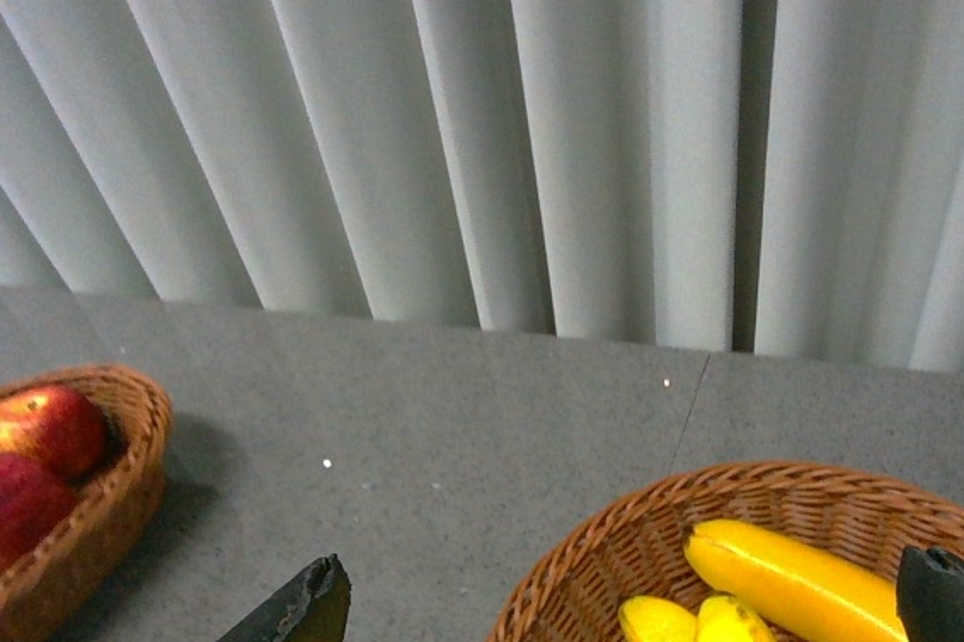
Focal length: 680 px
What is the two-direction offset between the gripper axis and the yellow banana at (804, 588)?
Right by 4.3 inches, down by 6.0 inches.
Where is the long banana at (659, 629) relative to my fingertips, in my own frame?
Right by 1.7 inches, down by 6.6 inches, forward by 5.6 inches.
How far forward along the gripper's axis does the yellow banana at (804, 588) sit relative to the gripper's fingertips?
About 6.0 inches.
